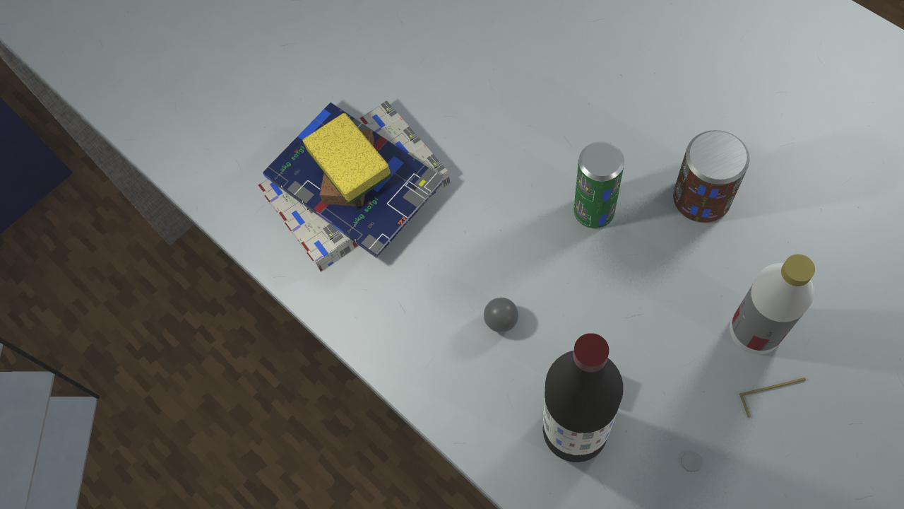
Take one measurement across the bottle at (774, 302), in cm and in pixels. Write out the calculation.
Physical span ≈ 5.9 cm
Opposite edges: (752, 285), (797, 321)
Span in pixels = √((797 − 752)² + (321 − 285)²) = 58 px
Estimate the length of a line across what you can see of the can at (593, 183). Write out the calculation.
Physical span ≈ 5.0 cm
Opposite edges: (576, 182), (619, 187)
Span in pixels = √((619 − 576)² + (187 − 182)²) = 43 px
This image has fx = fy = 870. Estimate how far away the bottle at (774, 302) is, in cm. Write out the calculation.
Distance = focal length × physical span ÷ span in pixels = 870 × 5.9 ÷ 58 = 88.5 cm
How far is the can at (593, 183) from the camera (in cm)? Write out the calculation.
Distance = focal length × physical span ÷ span in pixels = 870 × 5.0 ÷ 43 = 101.2 cm
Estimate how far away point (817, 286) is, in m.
1.072
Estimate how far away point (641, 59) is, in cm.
123.1
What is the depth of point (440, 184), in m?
1.138
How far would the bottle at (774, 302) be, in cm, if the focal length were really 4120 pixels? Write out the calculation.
Distance = focal length × physical span ÷ span in pixels = 4120 × 5.9 ÷ 58 = 419.1 cm
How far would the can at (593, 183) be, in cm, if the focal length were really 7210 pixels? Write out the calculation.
Distance = focal length × physical span ÷ span in pixels = 7210 × 5.0 ÷ 43 = 838.4 cm
